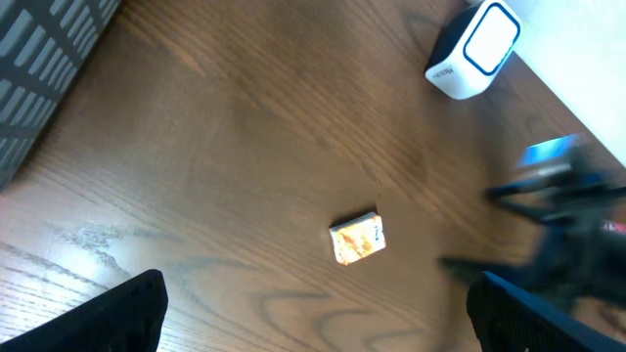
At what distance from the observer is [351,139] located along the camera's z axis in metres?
0.46

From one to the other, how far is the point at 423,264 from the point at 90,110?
50.7cm

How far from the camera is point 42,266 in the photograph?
324mm

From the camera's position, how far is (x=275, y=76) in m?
0.41

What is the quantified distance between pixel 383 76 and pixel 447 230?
0.918 feet

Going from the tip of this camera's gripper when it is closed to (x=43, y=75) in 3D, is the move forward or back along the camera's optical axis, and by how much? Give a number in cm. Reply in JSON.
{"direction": "forward", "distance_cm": 12.4}

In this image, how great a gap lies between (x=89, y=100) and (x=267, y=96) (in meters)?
0.19

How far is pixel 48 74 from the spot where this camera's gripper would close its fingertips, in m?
0.26

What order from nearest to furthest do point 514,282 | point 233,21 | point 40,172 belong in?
point 514,282
point 40,172
point 233,21

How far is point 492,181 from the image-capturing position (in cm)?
58.3

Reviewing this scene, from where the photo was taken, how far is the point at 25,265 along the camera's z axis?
1.043 feet

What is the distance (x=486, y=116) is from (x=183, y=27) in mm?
509

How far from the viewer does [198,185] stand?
1.247ft

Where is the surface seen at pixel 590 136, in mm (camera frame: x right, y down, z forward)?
(616, -90, 706)

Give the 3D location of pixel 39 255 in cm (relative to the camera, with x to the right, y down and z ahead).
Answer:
(-28.3, 8.1, 32.2)

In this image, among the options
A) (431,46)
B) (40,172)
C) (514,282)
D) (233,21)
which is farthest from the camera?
(431,46)

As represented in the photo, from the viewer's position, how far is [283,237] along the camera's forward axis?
426 mm

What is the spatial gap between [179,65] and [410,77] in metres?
0.34

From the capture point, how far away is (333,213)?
1.491 ft

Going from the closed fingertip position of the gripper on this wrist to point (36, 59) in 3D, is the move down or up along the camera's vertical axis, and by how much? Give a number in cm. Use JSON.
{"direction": "up", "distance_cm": 10.7}

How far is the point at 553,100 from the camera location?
2.118 ft

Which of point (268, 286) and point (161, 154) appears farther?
point (268, 286)

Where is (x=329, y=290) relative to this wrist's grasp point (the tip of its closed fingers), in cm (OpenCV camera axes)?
(2.0, 13.1, 36.2)

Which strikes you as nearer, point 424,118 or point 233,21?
point 233,21

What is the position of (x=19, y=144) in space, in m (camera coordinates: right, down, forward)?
(-0.235, -0.026, 0.249)

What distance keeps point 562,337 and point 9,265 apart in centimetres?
43.7

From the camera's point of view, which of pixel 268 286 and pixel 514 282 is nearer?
pixel 514 282
